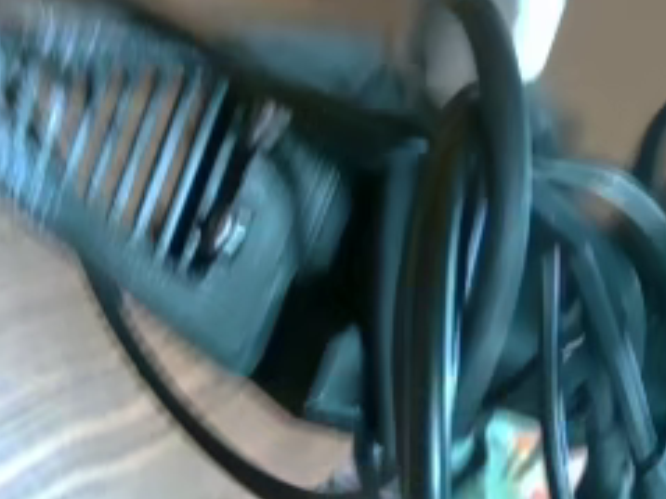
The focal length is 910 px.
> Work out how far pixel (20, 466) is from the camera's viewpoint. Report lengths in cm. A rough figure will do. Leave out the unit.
40
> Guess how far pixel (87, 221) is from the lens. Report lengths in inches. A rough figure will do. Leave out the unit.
6
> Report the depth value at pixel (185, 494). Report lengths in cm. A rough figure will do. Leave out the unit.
55
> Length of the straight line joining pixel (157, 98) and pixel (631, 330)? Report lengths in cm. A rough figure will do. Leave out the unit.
11
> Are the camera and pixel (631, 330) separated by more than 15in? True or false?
false
